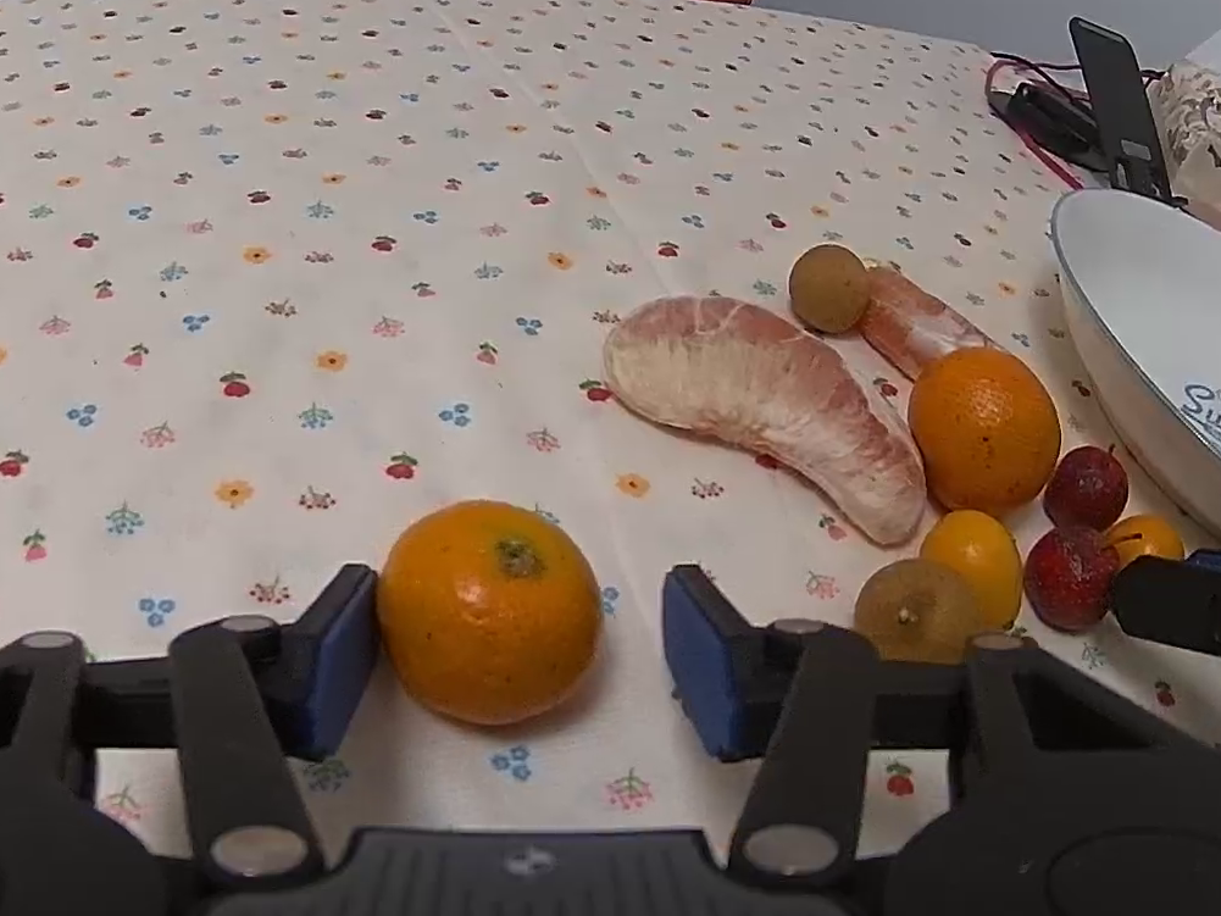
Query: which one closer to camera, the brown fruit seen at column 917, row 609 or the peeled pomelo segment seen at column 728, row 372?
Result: It's the brown fruit.
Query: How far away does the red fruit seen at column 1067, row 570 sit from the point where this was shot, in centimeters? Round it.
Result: It's roughly 18 cm from the lens.
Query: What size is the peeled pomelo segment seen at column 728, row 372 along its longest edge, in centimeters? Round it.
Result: close to 9 cm
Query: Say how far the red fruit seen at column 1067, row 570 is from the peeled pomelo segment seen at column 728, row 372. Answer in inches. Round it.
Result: Around 4 in, point to point.
